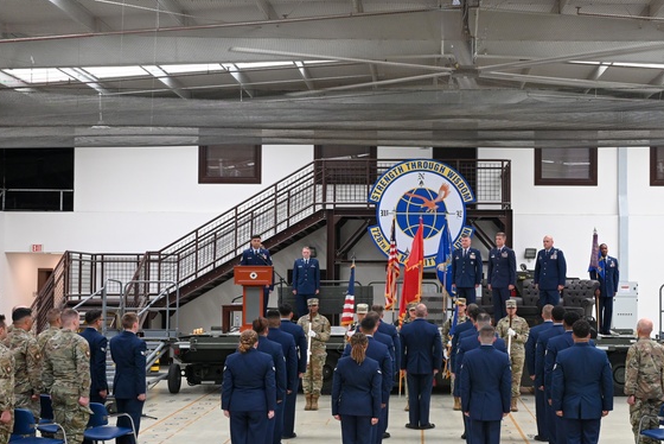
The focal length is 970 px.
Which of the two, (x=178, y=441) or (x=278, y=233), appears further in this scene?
(x=278, y=233)

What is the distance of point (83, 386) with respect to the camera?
1002 cm

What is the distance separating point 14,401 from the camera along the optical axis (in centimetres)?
979

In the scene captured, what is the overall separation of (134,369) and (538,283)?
353 inches

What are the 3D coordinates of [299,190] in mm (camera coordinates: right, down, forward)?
(-791, -777, 24059)

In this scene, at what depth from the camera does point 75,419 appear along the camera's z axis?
10052mm

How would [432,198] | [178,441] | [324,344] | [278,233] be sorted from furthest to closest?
[278,233]
[432,198]
[324,344]
[178,441]

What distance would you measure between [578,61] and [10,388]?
290 inches

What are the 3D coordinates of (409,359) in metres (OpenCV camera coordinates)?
(1.01, 1.78, 12.54)

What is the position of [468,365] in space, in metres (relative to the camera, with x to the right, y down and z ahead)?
(1.35, 1.40, 9.43)

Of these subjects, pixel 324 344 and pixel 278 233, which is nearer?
pixel 324 344

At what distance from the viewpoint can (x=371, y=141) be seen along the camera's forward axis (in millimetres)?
13845

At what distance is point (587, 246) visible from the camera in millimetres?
24309

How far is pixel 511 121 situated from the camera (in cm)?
1270

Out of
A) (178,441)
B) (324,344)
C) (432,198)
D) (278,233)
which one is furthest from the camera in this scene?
(278,233)

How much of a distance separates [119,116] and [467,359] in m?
5.52

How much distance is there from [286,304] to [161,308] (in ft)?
10.3

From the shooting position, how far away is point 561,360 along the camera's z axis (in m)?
9.38

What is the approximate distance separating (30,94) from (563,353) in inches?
271

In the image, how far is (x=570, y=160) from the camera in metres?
24.7

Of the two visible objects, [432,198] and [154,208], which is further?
[154,208]

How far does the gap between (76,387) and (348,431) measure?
2787mm

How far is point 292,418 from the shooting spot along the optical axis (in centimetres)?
1261
